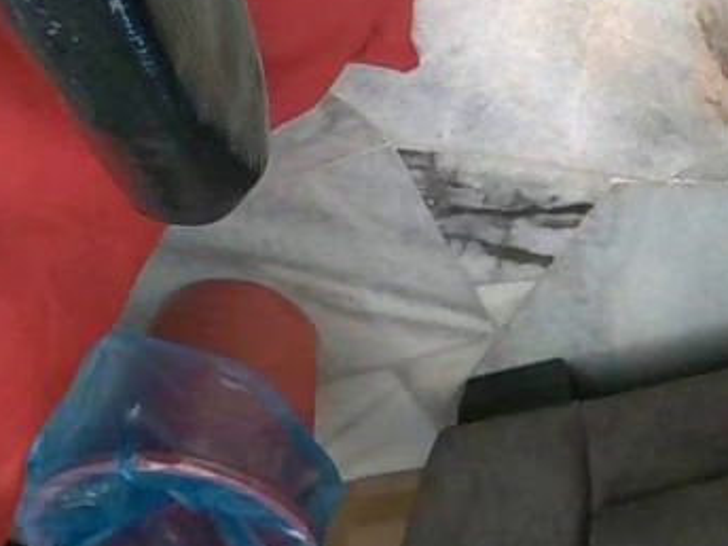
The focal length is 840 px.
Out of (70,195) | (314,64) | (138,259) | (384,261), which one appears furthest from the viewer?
(384,261)

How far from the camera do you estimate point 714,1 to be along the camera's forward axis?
0.652 metres

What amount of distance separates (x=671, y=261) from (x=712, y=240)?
47 mm

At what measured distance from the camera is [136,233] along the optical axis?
39.1 cm

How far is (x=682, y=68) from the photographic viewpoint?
2.290 ft

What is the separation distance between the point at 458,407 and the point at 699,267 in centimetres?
31.4

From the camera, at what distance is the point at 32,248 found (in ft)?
1.115

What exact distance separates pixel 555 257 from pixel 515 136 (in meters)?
0.157

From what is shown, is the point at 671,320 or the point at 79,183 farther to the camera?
the point at 671,320

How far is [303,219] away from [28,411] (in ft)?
1.733

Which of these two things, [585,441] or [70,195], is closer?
[70,195]

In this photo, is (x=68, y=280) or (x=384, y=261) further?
(x=384, y=261)

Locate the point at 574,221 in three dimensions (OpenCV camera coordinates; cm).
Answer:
(21.2, -5.2, 82.7)

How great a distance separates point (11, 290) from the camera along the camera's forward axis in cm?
33.6

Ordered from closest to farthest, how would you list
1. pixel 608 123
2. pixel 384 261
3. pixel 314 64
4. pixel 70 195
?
1. pixel 70 195
2. pixel 314 64
3. pixel 608 123
4. pixel 384 261

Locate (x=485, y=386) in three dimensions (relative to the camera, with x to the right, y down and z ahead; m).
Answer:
(0.142, 0.130, 0.975)

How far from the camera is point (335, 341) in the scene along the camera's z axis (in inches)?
38.90

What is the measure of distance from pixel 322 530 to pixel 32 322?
0.523 metres

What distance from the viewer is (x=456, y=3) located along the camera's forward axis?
2.257 feet

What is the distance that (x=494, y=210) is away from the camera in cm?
83.1

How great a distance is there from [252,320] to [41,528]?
26.6cm

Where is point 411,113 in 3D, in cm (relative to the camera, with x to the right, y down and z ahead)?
(4.4, -14.9, 76.7)

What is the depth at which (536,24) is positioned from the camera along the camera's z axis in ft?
2.262
